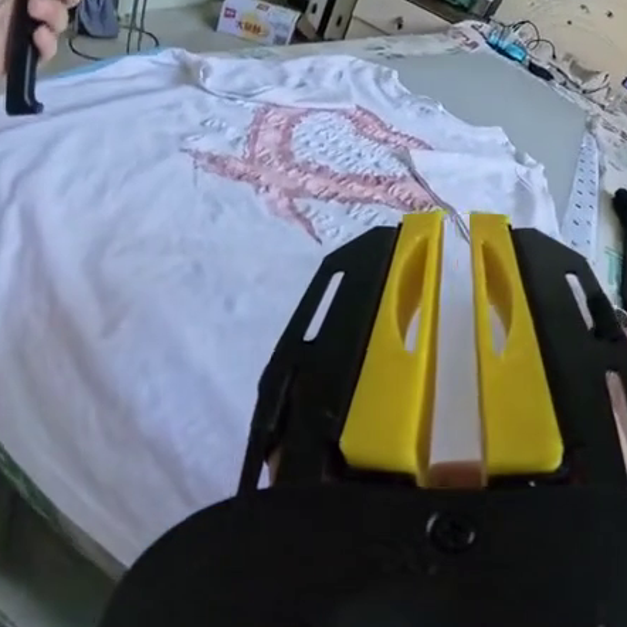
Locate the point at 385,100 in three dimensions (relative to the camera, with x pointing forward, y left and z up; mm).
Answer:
(931, -160, 547)

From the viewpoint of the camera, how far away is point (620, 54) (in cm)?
218.9

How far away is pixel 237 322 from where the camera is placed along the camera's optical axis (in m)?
0.479

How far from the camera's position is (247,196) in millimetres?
603

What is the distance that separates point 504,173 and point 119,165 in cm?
80.7

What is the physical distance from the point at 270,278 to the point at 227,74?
563 millimetres

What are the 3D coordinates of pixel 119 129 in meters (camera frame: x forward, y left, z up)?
(0.615, 0.345, 0.276)

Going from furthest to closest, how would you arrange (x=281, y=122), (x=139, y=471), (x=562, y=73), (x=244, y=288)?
(x=562, y=73)
(x=281, y=122)
(x=244, y=288)
(x=139, y=471)

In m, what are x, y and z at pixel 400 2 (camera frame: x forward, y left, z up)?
(2.386, -0.494, 2.320)

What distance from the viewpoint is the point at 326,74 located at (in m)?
0.939

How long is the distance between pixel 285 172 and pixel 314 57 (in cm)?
54.8

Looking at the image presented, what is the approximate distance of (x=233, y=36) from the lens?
2927 mm

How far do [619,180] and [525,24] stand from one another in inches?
76.18

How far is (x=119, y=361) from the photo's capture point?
0.419 m

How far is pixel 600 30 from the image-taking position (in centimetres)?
217.6

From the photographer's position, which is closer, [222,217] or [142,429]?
[142,429]

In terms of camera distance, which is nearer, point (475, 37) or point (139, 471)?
point (139, 471)

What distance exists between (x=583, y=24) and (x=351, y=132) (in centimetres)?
327.6

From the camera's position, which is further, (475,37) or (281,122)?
(475,37)

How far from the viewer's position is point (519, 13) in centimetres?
247.8

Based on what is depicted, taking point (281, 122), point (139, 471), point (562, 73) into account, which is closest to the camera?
point (139, 471)

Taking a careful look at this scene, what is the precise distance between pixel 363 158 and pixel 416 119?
0.941 ft

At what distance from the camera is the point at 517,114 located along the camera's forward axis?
1.260 metres
